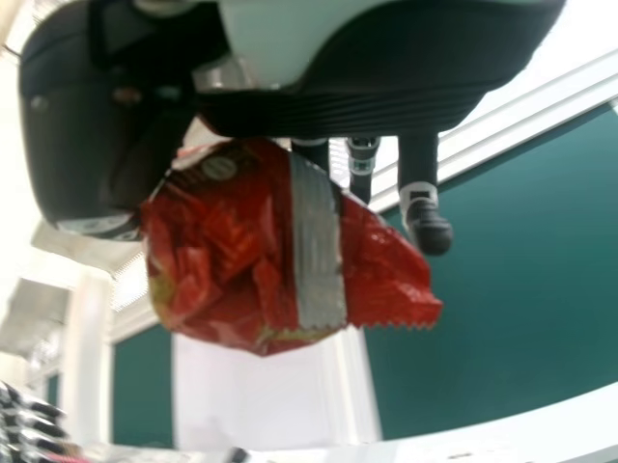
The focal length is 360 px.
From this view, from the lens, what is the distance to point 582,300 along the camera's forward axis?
1.537ft

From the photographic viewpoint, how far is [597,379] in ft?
1.373

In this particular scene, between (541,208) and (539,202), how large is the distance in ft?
0.039

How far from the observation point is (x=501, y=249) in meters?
0.574

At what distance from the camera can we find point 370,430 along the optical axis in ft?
2.134

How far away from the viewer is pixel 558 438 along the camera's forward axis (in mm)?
376

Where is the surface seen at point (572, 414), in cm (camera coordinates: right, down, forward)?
(33.1, 25.0, 39.5)

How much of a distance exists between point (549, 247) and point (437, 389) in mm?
306

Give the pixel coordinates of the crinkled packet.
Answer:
(251, 251)

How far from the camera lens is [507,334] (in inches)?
21.08

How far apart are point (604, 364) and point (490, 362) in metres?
0.186

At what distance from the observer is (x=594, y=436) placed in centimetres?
33.8

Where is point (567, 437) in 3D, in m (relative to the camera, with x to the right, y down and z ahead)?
(0.308, 0.267, 0.367)

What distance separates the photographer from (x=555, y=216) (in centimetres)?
52.0

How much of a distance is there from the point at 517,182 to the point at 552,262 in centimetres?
15.1
